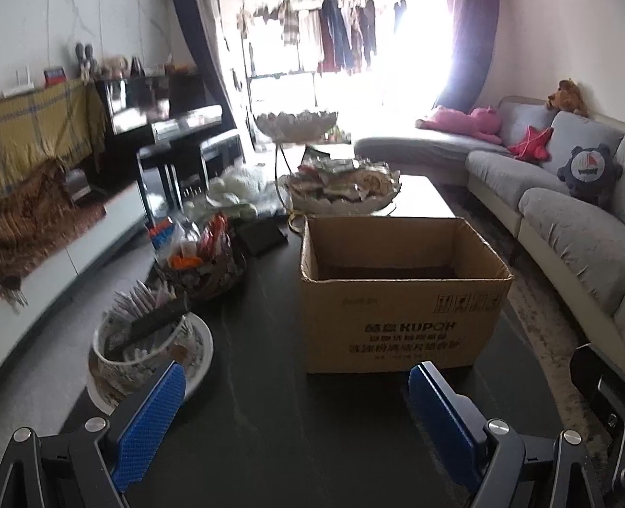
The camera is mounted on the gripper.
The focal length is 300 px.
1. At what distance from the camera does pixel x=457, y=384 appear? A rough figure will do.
Roughly 32 cm
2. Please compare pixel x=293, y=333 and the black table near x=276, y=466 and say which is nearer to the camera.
The black table near x=276, y=466
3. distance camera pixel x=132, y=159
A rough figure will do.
Roughly 147 cm
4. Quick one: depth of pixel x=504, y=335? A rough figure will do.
Roughly 38 cm
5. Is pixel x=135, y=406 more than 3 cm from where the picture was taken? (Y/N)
Y
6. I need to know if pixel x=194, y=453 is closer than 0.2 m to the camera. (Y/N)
N
